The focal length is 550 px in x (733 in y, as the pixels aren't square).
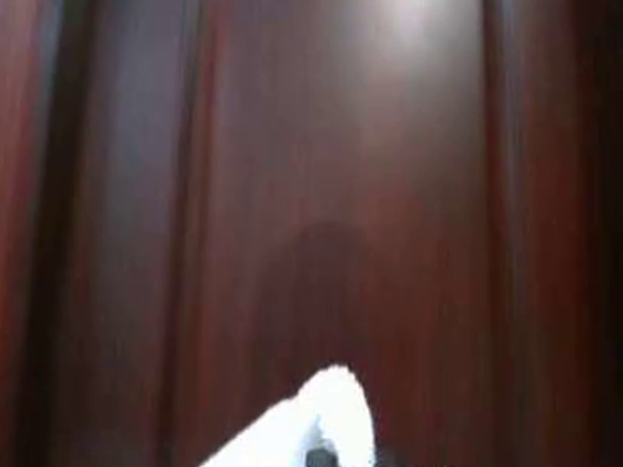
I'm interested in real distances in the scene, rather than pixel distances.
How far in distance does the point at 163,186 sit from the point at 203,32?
103 millimetres

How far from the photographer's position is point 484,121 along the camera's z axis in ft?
1.622

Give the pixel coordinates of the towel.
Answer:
(312, 427)

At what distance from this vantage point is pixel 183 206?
445 mm

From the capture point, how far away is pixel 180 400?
1.310ft

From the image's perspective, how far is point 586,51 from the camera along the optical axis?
72.7cm

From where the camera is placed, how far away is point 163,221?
442 millimetres

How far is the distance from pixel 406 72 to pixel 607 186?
0.356 m

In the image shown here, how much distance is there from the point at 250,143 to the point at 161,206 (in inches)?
3.35

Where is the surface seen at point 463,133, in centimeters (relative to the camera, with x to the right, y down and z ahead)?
(13.3, -6.5, 48.1)

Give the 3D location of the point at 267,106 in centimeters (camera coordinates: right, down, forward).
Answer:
(-3.8, -8.1, 47.8)

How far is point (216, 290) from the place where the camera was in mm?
435

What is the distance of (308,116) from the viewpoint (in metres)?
0.473

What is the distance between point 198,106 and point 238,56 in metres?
0.052

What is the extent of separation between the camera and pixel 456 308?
1.448 ft
